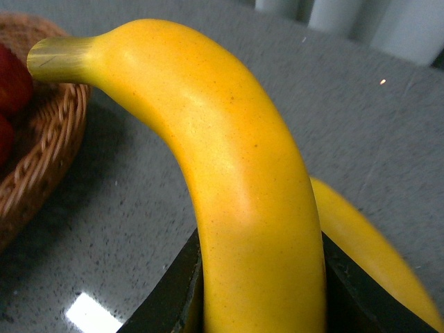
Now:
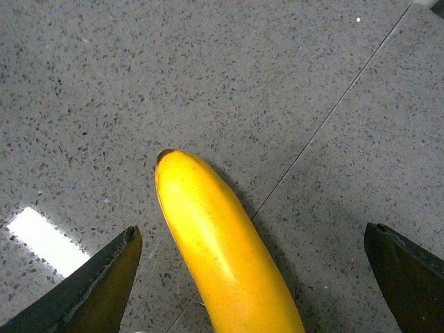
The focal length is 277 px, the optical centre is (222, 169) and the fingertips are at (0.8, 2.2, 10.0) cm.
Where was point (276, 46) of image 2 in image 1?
[333, 108]
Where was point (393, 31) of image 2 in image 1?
[409, 84]
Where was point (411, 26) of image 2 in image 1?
[420, 79]
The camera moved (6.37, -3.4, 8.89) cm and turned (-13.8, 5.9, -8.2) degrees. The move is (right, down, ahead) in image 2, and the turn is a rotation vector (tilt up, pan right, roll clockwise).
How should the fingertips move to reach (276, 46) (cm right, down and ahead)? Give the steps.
Match in image 1: (333, 108)
Lens distortion: small
Corrected for the turn = (333, 108) rotated by (13.8, -5.9, 8.2) degrees = (321, 53)
Parallax in x = 321 - 276 = 45 px
Pixels from centre = 321 - 222 = 99 px
Depth = (focal length * move right - pixels from centre * move ahead) / parallax = (277 * 6.37 - 99 * 8.89) / 45 = (1764.49 - 880.11) / 45 = 884.38 / 45 = 19.7 cm
Right of the camera = (x - centre x) * depth / focal length = (276 - 222) * 19.7 / 277 = 3.8 cm
Down from the camera = (y - centre y) * depth / focal length = (46 - 169) * 19.7 / 277 = -8.7 cm
From the fingertips = (right, down, depth) - fingertips = (3.8, -8.7, 19.7) - (0.8, 2.2, 10.0) = (3.0, -10.9, 9.7) cm
If I closed now, would that point be between the fingertips? no
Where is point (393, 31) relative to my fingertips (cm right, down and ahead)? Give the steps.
Match in image 1: (409, 84)
Lens distortion: small
Corrected for the turn = (409, 84) rotated by (13.8, -5.9, 8.2) degrees = (400, 40)
Parallax in y = 40 - 31 = 9 px, too small to triangulate
Depth by eye ≈ 20.5 cm
Right of the camera ≈ 12.8 cm
Down from the camera ≈ -10.4 cm
From the fingertips = (right, down, depth) - fingertips = (12.8, -10.4, 20.5) - (0.8, 2.2, 10.0) = (12.0, -12.6, 10.5) cm
If I closed now, would that point be between the fingertips? no
